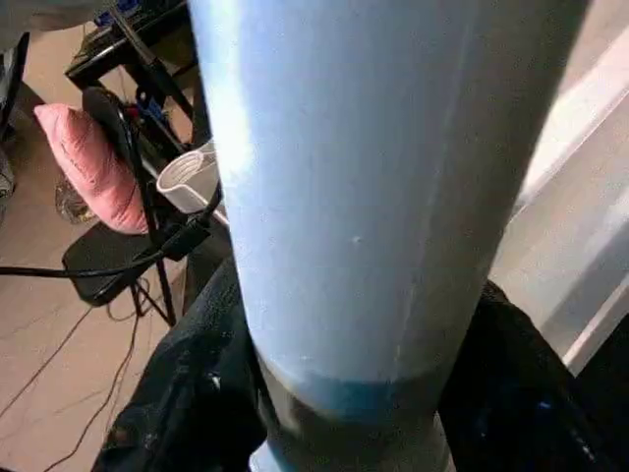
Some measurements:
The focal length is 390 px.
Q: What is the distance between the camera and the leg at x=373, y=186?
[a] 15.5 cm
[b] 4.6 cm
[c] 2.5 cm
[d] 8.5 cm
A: b
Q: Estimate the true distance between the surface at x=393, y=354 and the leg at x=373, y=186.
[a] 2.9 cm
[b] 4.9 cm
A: a
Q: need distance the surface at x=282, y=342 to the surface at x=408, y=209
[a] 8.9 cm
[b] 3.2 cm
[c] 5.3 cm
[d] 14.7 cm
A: b
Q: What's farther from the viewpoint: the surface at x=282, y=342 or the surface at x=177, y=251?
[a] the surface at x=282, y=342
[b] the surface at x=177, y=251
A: b
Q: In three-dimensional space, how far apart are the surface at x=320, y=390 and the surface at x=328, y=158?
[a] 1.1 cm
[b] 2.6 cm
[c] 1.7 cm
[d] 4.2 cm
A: d
